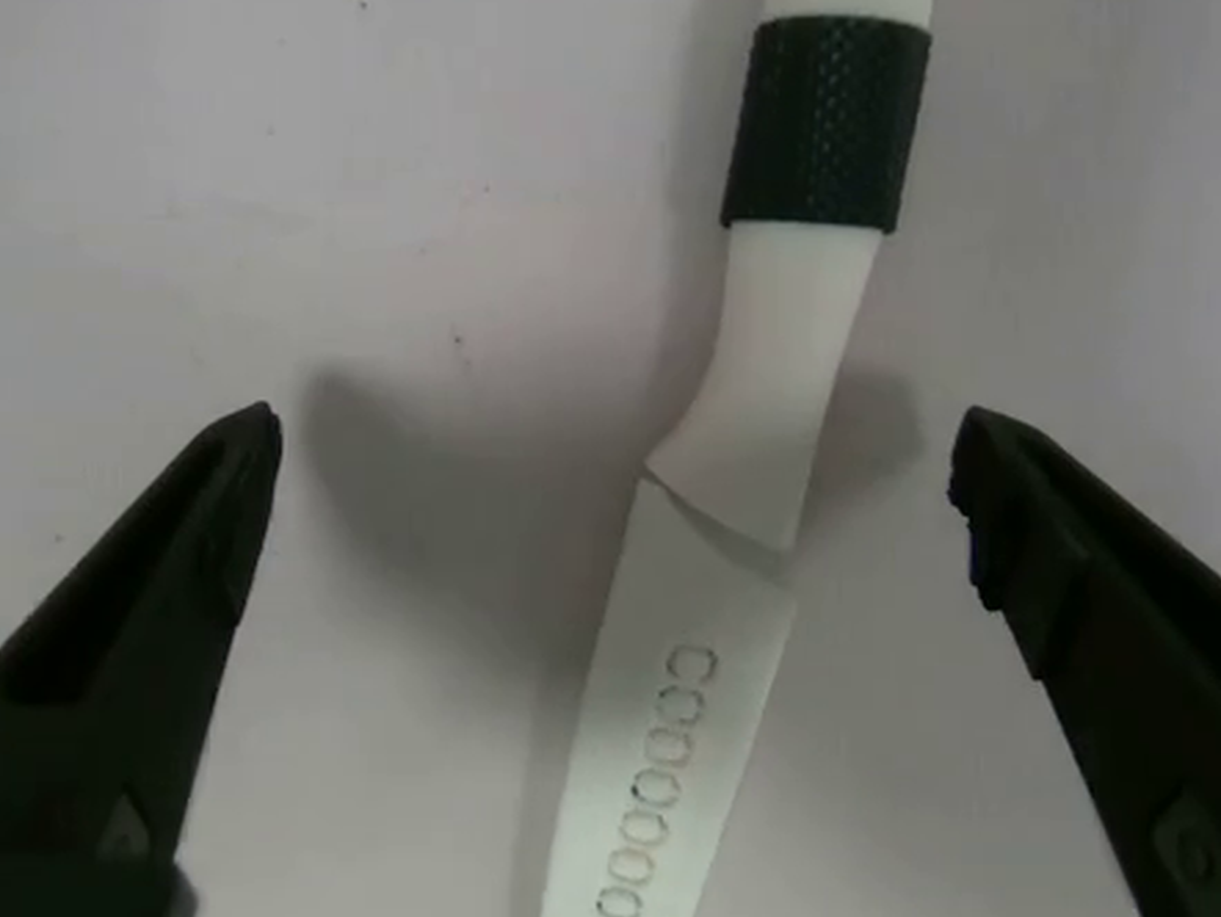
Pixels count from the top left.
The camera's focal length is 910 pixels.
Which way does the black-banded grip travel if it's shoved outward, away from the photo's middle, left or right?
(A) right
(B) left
A
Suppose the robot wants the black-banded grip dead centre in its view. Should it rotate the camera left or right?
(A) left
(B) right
B
